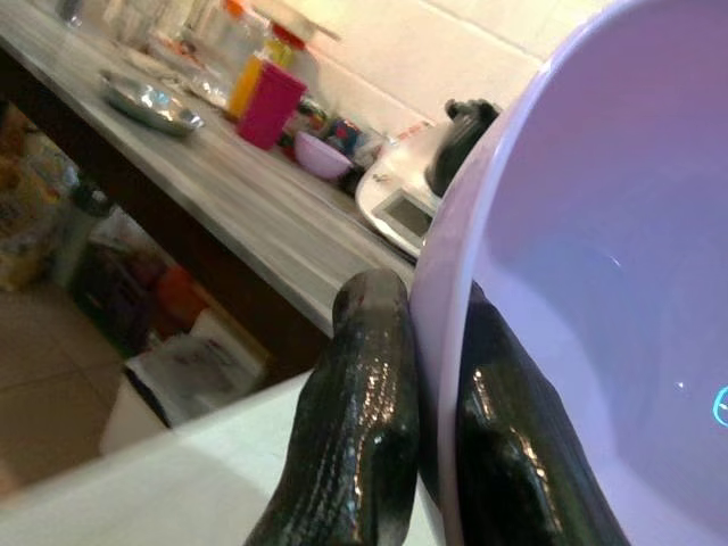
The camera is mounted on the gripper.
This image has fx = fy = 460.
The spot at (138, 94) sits 71.1 cm from the camera.
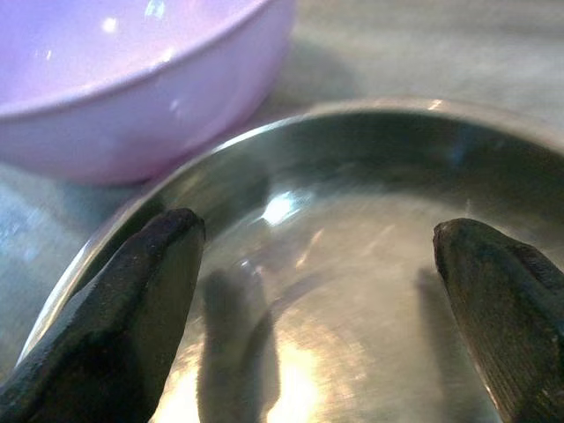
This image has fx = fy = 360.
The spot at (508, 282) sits 6.8 cm from the camera.
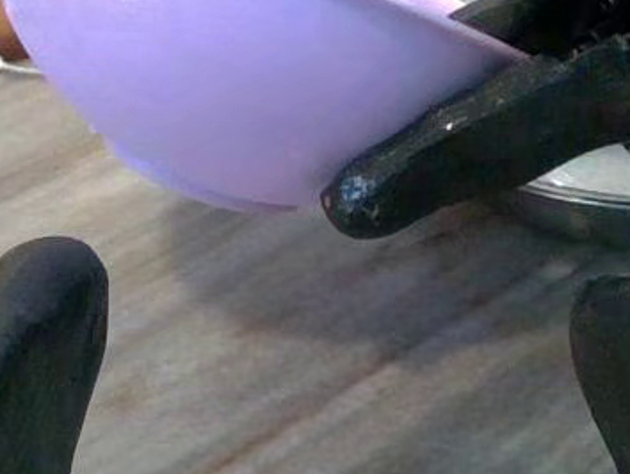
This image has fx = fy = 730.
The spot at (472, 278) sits 20.3 cm from the camera.
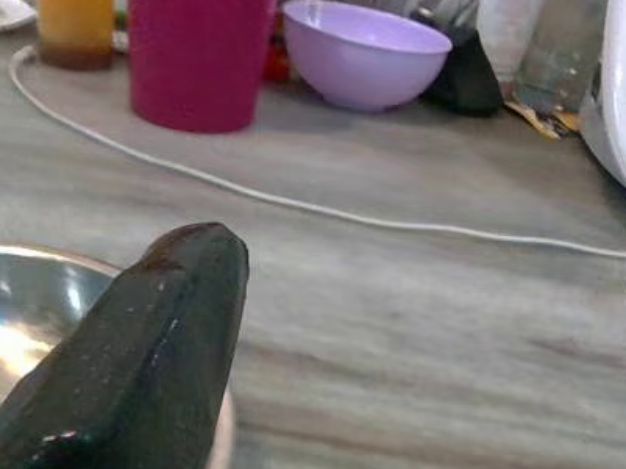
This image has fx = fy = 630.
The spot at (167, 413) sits 6.9 cm from the camera.
